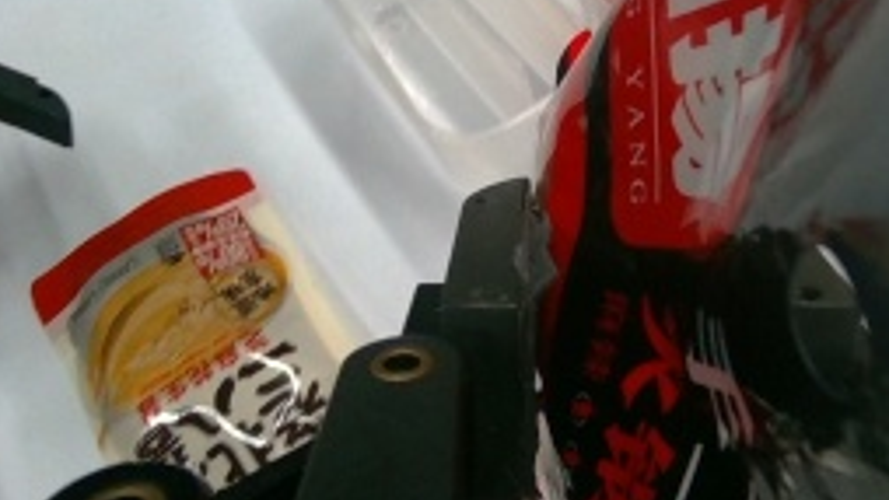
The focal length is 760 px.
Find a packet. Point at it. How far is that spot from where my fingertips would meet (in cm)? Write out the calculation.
Where the fingertips would meet: pixel (608, 243), depth ≈ 11.2 cm
Packet: pixel (197, 347), depth ≈ 25.7 cm
Forward = object depth - fingertip depth = 25.7 - 11.2 = 14.5 cm
Right of the fingertips ≈ -12.8 cm
Down from the fingertips ≈ 4.4 cm
Total distance = √(forward² + right² + down²) = √(14.5² + (-12.8)² + 4.4²) = 19.8 cm
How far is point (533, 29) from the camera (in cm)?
33.5
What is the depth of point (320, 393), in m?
0.249
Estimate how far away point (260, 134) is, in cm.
32.7
